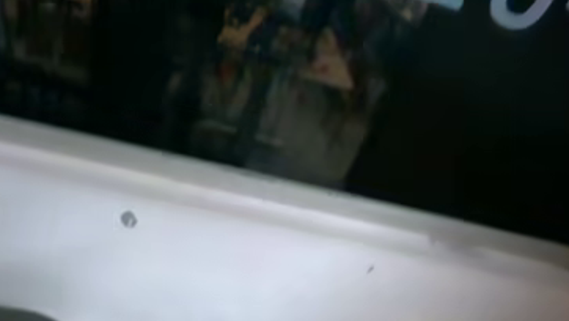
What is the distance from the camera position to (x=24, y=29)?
47.4cm

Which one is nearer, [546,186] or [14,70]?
[14,70]

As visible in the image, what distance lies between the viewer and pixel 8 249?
54.1 cm

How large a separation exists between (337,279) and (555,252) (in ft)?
0.88

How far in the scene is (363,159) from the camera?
55.9 centimetres

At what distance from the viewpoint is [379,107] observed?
532 millimetres

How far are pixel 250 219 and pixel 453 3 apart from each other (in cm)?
28.9

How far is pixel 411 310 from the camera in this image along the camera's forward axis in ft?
2.02

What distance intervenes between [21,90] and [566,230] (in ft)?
2.06

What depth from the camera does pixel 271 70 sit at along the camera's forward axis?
508mm

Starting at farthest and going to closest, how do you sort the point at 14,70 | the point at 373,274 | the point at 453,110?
the point at 373,274
the point at 453,110
the point at 14,70

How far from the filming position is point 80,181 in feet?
1.68

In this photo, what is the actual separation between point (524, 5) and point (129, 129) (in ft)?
1.32

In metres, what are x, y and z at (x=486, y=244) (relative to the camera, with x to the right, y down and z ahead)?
(0.231, 0.097, 0.592)

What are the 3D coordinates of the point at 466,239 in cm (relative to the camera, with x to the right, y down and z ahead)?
(20.6, 9.1, 58.8)

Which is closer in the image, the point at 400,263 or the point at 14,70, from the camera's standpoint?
the point at 14,70

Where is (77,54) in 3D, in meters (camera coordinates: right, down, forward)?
(-0.201, -0.103, 0.489)

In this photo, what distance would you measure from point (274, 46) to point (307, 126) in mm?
91

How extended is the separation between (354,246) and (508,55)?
9.77 inches

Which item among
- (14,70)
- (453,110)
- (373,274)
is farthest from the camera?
(373,274)

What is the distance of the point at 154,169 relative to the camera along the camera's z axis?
0.52 meters

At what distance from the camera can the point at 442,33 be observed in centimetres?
50.0

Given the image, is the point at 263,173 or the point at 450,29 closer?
the point at 450,29
